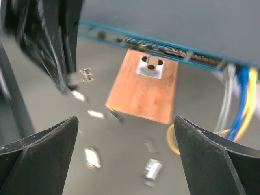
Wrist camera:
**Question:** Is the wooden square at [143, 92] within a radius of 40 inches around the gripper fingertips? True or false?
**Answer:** True.

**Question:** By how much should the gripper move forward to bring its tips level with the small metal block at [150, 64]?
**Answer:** About 374 millimeters.

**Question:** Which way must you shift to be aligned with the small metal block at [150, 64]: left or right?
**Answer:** Right.

